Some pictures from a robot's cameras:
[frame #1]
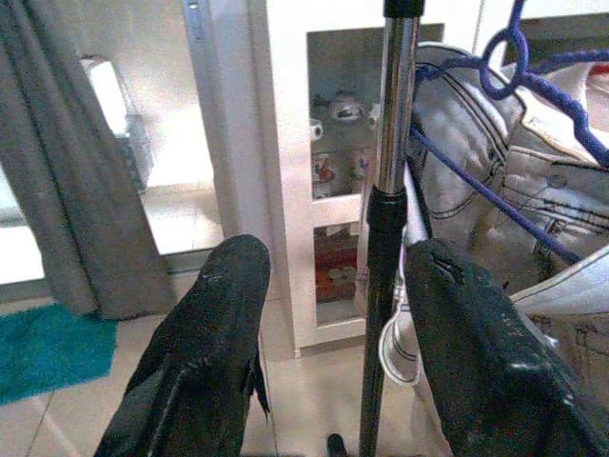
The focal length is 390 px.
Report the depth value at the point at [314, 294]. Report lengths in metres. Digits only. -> 0.915
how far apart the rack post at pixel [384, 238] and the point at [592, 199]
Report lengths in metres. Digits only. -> 0.148
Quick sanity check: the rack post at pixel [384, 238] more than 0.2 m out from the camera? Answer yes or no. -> Yes
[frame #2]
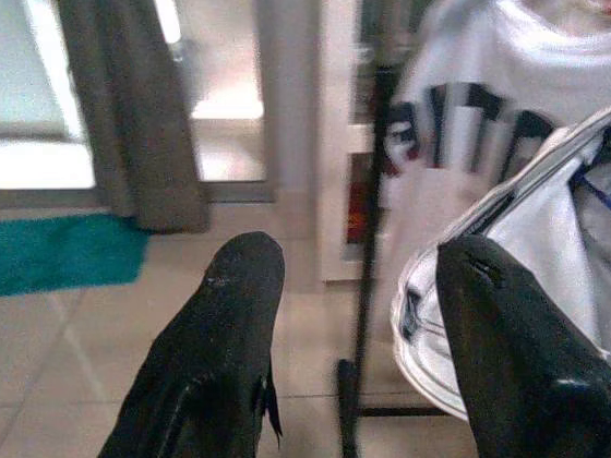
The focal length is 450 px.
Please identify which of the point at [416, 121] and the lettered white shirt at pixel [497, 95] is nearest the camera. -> lettered white shirt at pixel [497, 95]
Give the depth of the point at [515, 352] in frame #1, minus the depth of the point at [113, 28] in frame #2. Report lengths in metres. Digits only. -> -0.901
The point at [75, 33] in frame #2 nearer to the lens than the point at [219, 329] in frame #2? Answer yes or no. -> No
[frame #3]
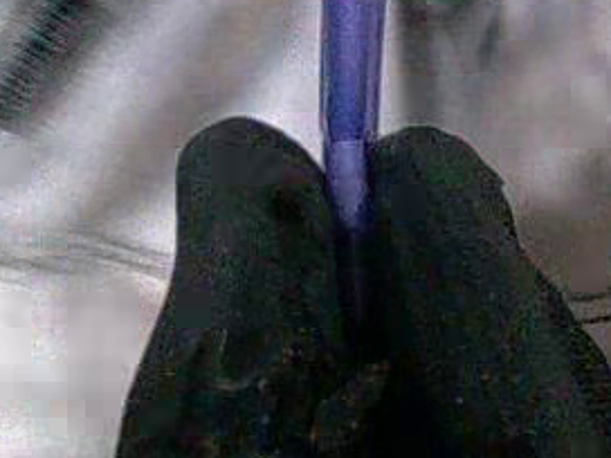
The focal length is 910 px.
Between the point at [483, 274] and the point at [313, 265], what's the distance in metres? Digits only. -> 0.013
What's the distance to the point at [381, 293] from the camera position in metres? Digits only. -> 0.074
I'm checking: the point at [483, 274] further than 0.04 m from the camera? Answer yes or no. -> Yes
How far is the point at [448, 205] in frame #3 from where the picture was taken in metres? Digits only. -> 0.077
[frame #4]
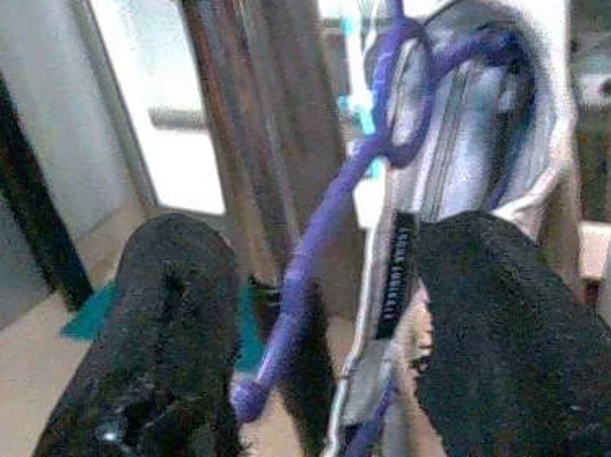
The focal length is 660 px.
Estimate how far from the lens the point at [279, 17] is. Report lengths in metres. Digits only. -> 0.934
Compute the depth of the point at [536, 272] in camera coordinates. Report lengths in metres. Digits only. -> 0.079
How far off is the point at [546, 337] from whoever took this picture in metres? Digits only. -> 0.070
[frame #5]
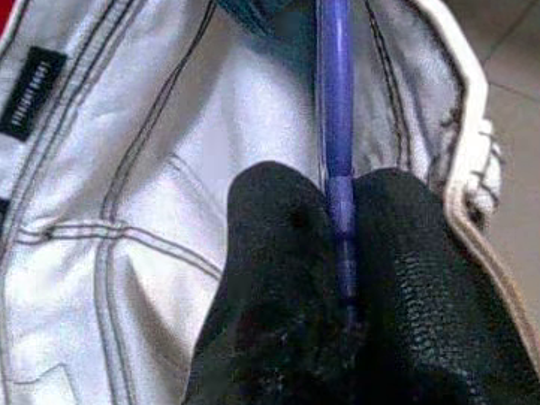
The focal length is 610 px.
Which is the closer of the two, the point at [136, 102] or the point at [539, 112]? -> point at [136, 102]
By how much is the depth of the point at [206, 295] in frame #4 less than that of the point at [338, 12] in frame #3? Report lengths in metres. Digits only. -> 0.020
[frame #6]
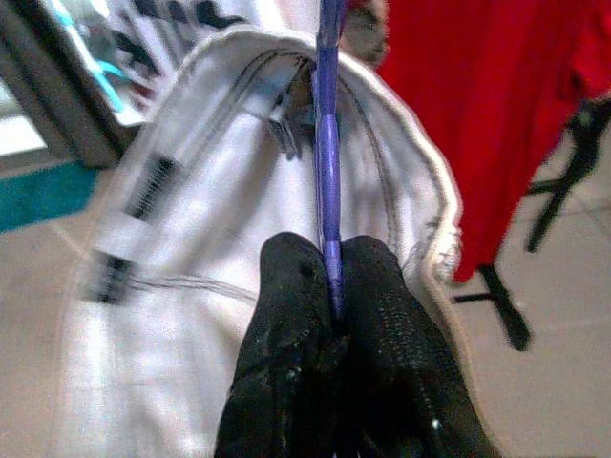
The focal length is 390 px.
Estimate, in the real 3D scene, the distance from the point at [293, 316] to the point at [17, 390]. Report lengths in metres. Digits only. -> 1.080
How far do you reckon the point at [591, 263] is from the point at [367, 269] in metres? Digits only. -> 0.996
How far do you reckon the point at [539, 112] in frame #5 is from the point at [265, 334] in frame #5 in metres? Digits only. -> 0.905
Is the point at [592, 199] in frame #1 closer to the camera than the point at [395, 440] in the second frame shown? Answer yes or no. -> Yes
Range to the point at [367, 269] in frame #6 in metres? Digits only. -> 0.077
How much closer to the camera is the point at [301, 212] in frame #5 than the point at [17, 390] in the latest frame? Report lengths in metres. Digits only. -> 0.779
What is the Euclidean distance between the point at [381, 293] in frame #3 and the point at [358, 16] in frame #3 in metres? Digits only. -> 0.036
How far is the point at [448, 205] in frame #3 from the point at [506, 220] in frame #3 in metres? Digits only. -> 0.006
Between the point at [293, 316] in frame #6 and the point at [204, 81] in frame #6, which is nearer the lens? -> point at [293, 316] in frame #6
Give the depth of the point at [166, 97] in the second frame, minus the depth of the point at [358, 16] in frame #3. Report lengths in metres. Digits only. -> 0.958
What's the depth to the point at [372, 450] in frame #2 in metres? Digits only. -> 0.852
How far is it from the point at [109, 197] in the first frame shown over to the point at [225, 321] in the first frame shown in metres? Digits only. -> 0.939
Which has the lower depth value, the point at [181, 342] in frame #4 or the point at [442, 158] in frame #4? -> point at [181, 342] in frame #4
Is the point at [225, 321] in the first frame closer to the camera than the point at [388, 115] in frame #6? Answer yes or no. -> Yes
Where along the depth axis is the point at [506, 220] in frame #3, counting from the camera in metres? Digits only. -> 0.080
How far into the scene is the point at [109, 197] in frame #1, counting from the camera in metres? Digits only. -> 0.892
